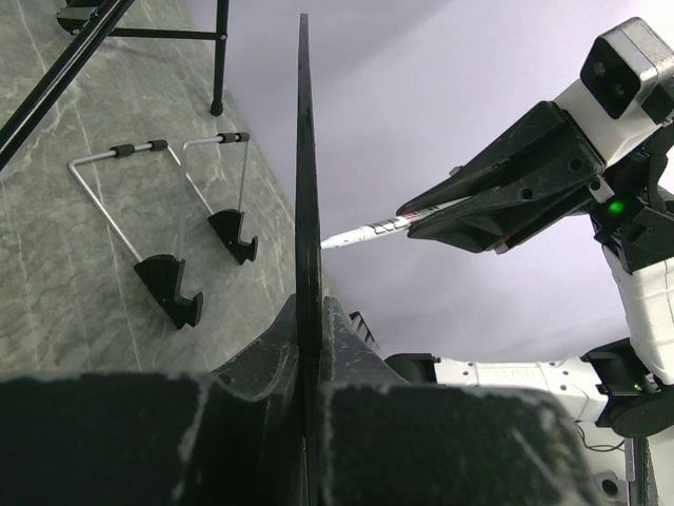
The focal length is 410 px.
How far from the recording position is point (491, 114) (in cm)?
69.4

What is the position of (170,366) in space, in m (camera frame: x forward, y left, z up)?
(0.353, 0.143, -0.095)

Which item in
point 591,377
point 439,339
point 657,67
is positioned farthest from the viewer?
point 439,339

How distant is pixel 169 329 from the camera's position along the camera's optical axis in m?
0.371

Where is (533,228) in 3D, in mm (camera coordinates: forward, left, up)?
(301, -145, 20)

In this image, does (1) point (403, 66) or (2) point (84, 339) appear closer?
(2) point (84, 339)

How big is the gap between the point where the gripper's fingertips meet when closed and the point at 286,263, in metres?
0.503

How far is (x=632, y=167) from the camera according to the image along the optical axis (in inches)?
13.27

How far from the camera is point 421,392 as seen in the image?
0.035 m

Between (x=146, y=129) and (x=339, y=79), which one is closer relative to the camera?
(x=146, y=129)

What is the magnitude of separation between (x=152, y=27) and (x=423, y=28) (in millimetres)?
424

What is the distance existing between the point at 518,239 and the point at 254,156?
514 mm

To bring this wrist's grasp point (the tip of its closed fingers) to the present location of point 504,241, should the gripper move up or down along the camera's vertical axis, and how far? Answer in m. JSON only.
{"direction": "up", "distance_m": 0.028}

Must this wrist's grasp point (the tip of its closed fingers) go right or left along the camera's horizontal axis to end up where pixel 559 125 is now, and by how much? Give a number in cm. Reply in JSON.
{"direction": "right", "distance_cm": 15.2}

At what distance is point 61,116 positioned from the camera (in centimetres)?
36.3

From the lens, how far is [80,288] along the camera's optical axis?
1.014 ft

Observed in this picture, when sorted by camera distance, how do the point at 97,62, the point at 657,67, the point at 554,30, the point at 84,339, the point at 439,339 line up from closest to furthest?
1. the point at 657,67
2. the point at 84,339
3. the point at 97,62
4. the point at 554,30
5. the point at 439,339

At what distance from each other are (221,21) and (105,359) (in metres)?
0.389

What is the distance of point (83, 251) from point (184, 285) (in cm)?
10.7

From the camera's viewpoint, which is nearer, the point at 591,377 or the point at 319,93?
the point at 591,377

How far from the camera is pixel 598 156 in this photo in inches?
10.52

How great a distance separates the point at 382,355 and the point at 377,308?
0.342ft

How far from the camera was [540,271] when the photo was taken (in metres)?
0.744

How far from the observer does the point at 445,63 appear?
687 mm

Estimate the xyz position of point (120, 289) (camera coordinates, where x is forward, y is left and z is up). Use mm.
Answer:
(341, 179, -28)

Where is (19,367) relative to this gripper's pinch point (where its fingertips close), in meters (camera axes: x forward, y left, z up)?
(0.100, 0.188, -0.051)

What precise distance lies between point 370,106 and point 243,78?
0.242 metres
